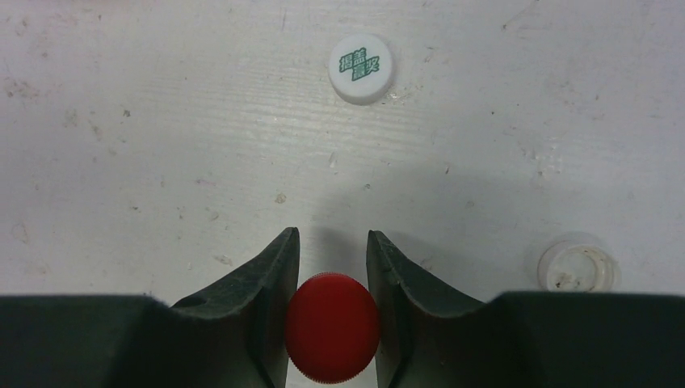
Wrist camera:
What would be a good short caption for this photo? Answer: A dark gripper with a round red object by its fingers faces a pale, marked surface with white caps on it.
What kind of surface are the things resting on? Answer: They are on a flat, pale surface with scuffs and small specks of dirt.
Do you need to move left to be aligned with the white cap at (360, 68)? Answer: no
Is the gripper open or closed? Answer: Partly open
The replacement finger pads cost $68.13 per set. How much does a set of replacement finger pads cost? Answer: $68.13
After a 0.08 metres push forward along its pointing axis, is the end effector still shy of the white cap at (360, 68)? Answer: no
